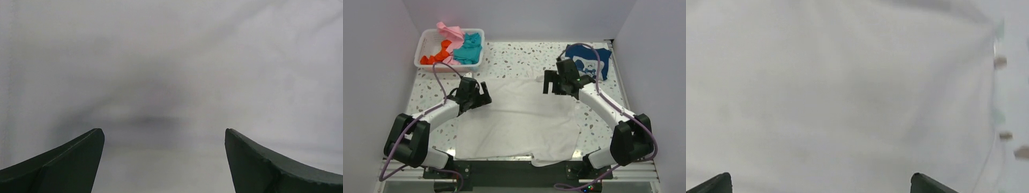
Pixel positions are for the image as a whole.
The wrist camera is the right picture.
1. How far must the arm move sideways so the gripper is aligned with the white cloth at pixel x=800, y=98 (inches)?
My estimate is 0.7 in to the left.
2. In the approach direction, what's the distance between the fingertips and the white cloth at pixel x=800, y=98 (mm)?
Looks like 116 mm.
